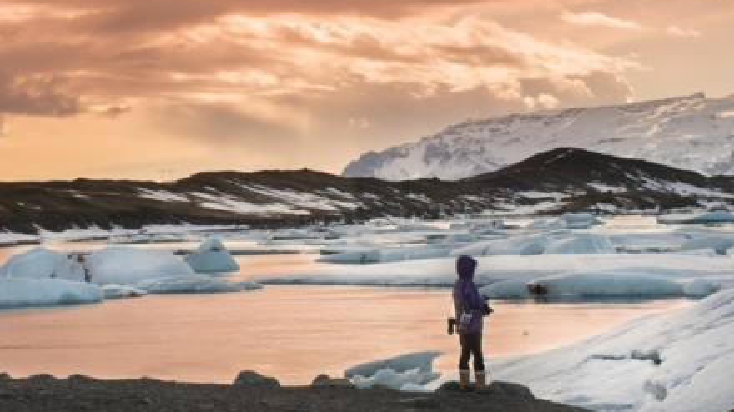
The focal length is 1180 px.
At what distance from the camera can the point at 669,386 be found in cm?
1689

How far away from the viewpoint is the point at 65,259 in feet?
152

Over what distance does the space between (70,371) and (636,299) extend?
21.5m

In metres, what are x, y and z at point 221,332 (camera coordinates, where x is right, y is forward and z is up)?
(-3.76, 30.30, -3.27)

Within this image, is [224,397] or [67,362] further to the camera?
[67,362]

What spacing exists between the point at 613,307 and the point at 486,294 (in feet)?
21.4

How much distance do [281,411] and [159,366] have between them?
10.2 meters

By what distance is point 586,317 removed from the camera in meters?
33.1

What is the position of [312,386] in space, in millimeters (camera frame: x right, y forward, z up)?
(-776, 16810, -2558)

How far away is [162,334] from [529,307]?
12451 mm

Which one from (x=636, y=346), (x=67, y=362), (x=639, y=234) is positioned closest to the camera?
(x=636, y=346)

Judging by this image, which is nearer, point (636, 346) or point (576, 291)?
point (636, 346)

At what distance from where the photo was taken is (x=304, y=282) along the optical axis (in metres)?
48.3

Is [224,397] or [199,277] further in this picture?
[199,277]

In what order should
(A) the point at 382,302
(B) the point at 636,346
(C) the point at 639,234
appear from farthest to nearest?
1. (C) the point at 639,234
2. (A) the point at 382,302
3. (B) the point at 636,346

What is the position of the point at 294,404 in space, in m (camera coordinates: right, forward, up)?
(-0.89, 14.48, -2.43)

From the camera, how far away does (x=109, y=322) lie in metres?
32.9

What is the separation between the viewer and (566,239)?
55701mm

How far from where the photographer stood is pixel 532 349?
26267mm

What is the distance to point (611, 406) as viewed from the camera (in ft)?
54.8

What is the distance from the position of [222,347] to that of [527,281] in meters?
18.1

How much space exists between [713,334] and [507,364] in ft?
11.7

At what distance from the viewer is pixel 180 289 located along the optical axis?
4410cm
